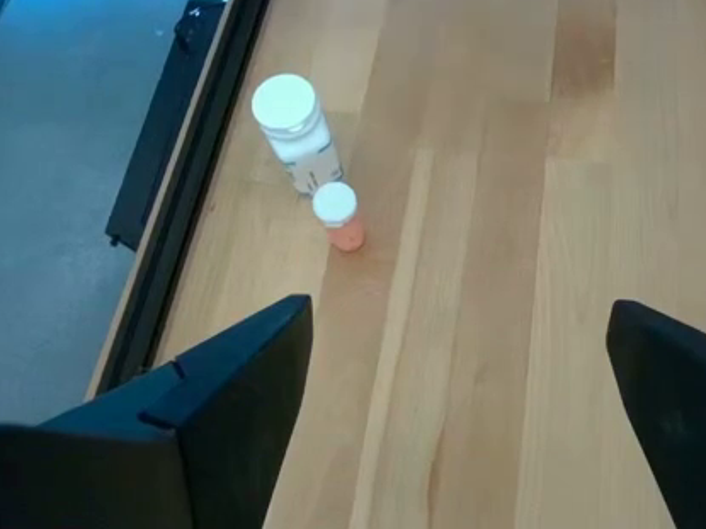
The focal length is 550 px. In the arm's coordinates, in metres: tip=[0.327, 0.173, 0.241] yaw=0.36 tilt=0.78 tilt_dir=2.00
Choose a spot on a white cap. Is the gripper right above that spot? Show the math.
White cap: at (334, 198)
Spot straight below the gripper: (457, 427)
Gap right in the picture ≈ -0.070 m
Gap up in the picture ≈ 0.125 m
Picture right, in the arm's axes = (cos(yaw), sin(yaw)) = (cos(0.36), sin(0.36)) = (0.936, 0.352)
Picture up, in the arm's axes = (-sin(yaw), cos(yaw)) = (-0.352, 0.936)
Move = gap right × picture right + gap up × picture up = -0.070 × (0.936, 0.352) + 0.125 × (-0.352, 0.936) = (-0.110, 0.092) m
Goal = tip + move = (0.327, 0.173) + (-0.110, 0.092) = (0.217, 0.265) m
Length of the move = √((-0.110)² + 0.092²) = 0.143 m
Lined up (within 0.02 m)? 0.143 ≥ 0.02, so no
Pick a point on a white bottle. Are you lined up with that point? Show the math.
White bottle: at (290, 114)
Spot straight below the gripper: (457, 427)
Gap right in the picture ≈ -0.094 m
Gap up in the picture ≈ 0.169 m
Picture right, in the arm's axes = (cos(yaw), sin(yaw)) = (cos(0.36), sin(0.36)) = (0.936, 0.352)
Picture up, in the arm's axes = (-sin(yaw), cos(yaw)) = (-0.352, 0.936)
Move = gap right × picture right + gap up × picture up = -0.094 × (0.936, 0.352) + 0.169 × (-0.352, 0.936) = (-0.147, 0.125) m
Goal = tip + move = (0.327, 0.173) + (-0.147, 0.125) = (0.180, 0.298) m
Length of the move = √((-0.147)² + 0.125²) = 0.193 m
Lined up (within 0.02 m)? 0.193 ≥ 0.02, so no
